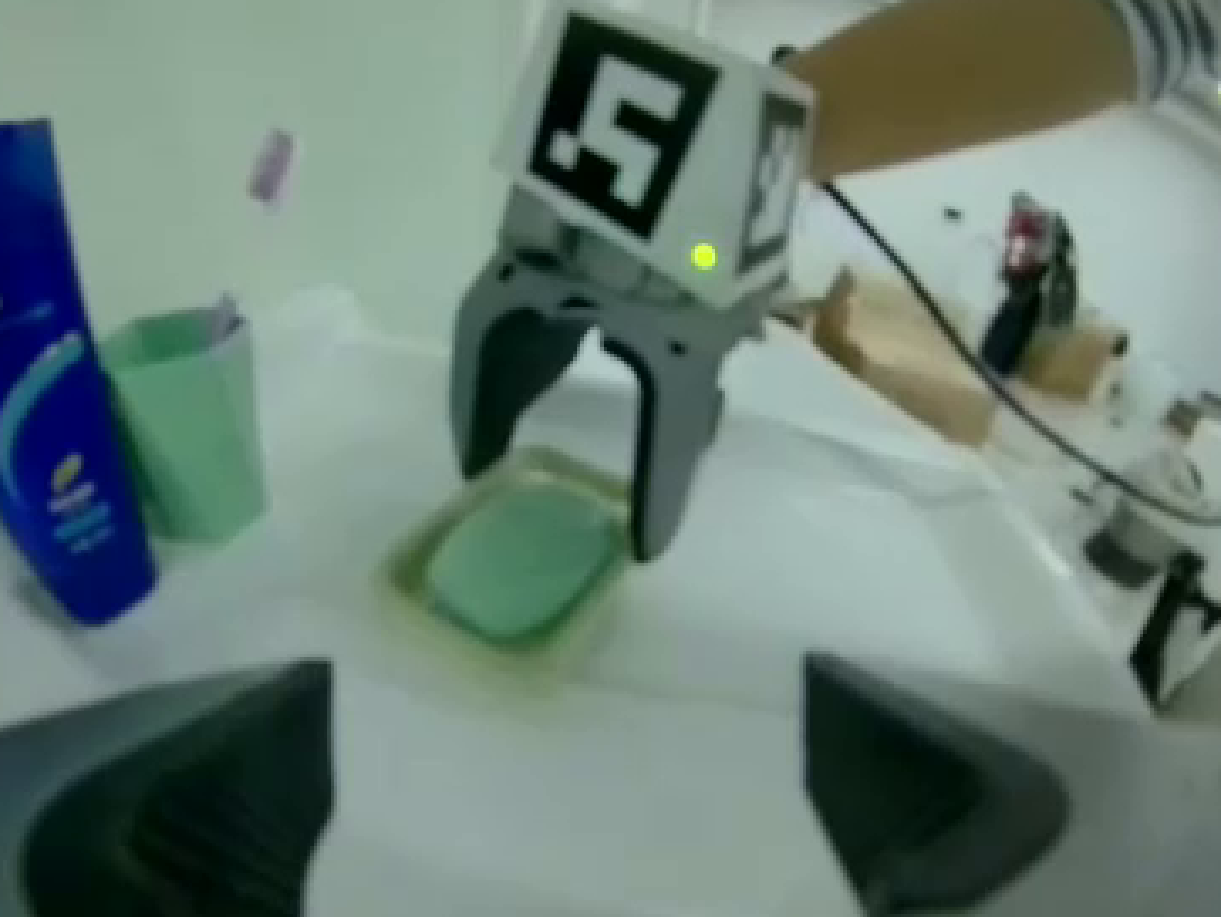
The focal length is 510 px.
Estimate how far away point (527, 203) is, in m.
0.163
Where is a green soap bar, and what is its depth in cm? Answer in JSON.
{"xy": [521, 561], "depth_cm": 19.0}
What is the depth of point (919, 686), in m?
0.182
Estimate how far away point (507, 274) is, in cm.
21.1
